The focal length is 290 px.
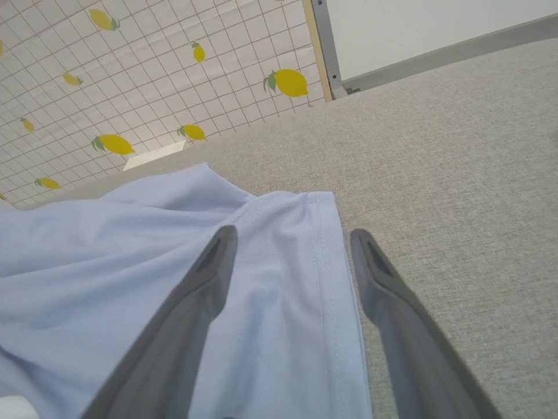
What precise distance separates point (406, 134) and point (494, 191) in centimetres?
8.9

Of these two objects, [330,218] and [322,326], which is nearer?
[322,326]

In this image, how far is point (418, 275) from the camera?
6.30 inches

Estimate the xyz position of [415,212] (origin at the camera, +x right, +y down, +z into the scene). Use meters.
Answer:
(0.090, 0.002, 0.188)

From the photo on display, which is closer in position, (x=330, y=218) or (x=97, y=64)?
(x=330, y=218)

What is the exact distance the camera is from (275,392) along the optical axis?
142 mm

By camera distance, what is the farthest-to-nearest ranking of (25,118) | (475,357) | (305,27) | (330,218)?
1. (25,118)
2. (305,27)
3. (330,218)
4. (475,357)

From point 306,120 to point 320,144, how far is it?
0.06m

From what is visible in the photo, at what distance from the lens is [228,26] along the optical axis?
25.43 inches

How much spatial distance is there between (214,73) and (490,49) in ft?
2.61

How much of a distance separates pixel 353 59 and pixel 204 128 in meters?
0.49

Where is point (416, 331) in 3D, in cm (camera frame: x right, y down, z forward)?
(3.4, 3.0, 6.9)

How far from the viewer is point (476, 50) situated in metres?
0.82

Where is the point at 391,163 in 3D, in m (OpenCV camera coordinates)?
(0.090, -0.036, 0.226)

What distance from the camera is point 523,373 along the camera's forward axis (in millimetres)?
120

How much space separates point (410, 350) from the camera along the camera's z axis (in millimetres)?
66

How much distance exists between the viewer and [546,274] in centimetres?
14.1

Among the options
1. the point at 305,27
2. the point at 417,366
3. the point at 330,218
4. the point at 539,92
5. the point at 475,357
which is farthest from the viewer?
the point at 305,27

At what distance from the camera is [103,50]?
676 mm

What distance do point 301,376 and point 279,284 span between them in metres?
0.05

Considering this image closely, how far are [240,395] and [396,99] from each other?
290mm

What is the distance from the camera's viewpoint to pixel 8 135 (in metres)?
0.82

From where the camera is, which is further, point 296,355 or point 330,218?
point 330,218
